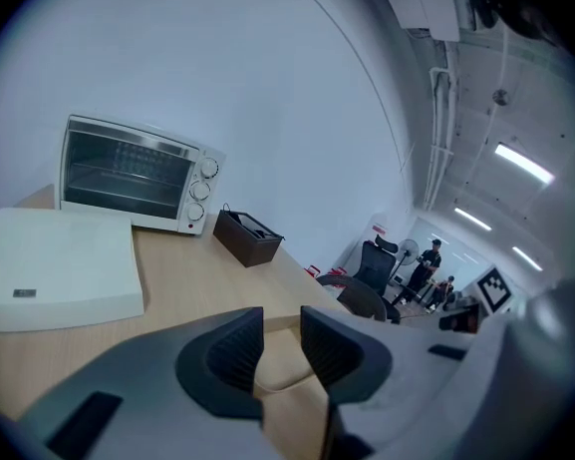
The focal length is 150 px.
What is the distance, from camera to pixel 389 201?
85.34 inches

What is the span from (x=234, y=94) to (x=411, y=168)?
3.267 meters

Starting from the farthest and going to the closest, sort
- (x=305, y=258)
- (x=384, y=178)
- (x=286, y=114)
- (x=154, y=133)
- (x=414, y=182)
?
(x=414, y=182)
(x=384, y=178)
(x=305, y=258)
(x=286, y=114)
(x=154, y=133)

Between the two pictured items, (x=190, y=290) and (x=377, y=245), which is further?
(x=377, y=245)

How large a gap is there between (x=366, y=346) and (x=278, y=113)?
0.837m

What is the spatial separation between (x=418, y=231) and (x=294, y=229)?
5039 mm

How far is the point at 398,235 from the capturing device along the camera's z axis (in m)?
3.798

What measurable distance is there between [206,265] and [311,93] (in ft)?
3.140

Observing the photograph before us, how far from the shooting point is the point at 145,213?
29.4cm

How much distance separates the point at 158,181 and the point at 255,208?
0.537m

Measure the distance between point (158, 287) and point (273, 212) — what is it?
73.1 centimetres

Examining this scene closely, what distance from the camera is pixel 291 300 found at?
0.378 meters

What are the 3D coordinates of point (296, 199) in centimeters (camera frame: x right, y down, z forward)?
(5.9, -20.1, 96.1)

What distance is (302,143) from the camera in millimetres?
784

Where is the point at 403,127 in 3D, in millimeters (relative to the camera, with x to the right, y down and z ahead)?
(1563, -1374, 1513)

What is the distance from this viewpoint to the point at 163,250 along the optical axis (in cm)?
30.4

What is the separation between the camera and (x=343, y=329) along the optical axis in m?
0.064

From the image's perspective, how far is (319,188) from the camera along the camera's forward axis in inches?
41.27

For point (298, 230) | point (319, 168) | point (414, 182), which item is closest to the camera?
point (319, 168)

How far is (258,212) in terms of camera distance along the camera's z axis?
829 mm

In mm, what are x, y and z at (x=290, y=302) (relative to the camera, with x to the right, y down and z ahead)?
(9, 190, 368)

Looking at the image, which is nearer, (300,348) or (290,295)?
(300,348)

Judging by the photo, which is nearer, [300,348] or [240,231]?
[300,348]
